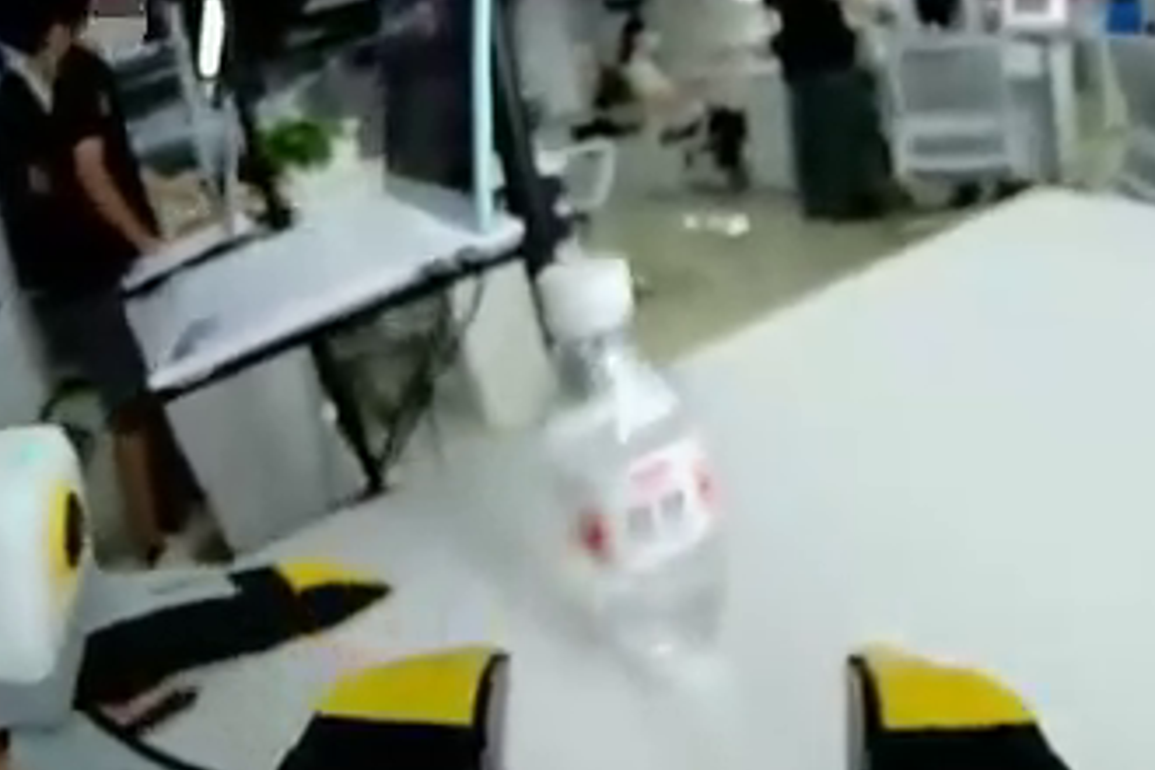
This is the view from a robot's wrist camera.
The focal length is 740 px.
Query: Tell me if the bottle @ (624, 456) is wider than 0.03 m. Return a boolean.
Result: True
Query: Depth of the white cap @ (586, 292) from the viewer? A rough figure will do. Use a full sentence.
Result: The white cap @ (586, 292) has a depth from the camera of 10 in.
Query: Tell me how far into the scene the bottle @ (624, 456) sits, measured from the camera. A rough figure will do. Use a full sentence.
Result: Looking through the camera, the bottle @ (624, 456) is about 10 in away.
